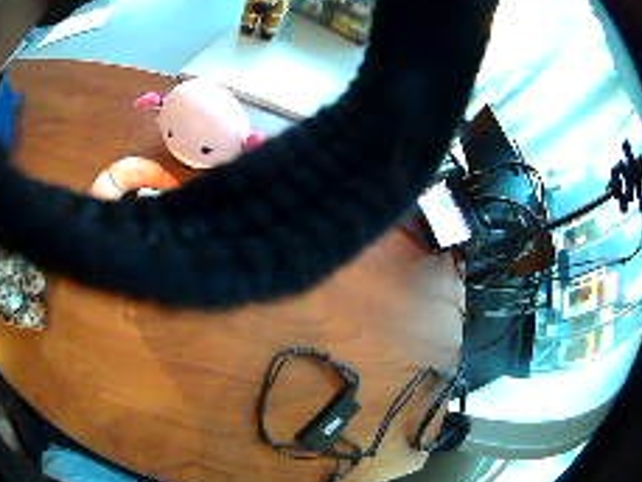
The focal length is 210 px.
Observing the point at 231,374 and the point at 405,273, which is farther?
the point at 405,273

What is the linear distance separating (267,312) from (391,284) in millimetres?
209

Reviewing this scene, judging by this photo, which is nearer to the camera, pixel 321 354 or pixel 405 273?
pixel 321 354

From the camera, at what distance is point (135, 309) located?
183 mm

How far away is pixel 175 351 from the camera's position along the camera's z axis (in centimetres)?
19.5

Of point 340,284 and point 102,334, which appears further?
point 340,284

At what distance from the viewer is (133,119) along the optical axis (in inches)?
8.48

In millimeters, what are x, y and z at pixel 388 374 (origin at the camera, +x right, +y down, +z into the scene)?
(115, 215, 313)

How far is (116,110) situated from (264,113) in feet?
0.889

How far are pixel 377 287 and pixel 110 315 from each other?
374 mm

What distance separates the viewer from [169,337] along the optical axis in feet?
0.640

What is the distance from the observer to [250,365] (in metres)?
0.232

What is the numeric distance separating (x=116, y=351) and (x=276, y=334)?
0.202 meters

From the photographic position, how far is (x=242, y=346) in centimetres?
23.3

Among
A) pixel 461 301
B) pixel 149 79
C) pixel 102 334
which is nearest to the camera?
pixel 102 334

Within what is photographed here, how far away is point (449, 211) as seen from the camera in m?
0.382

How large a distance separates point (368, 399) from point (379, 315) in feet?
0.444

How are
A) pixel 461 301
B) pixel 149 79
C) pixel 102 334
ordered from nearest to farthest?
pixel 102 334
pixel 149 79
pixel 461 301

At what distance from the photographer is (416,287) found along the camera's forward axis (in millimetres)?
382

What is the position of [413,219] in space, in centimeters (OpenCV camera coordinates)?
(18.8, -3.9, 41.9)

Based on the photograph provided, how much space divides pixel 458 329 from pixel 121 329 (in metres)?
0.597

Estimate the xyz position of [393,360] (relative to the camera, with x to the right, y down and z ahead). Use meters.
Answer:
(0.125, 0.196, 0.324)

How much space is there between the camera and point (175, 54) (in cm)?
27.8
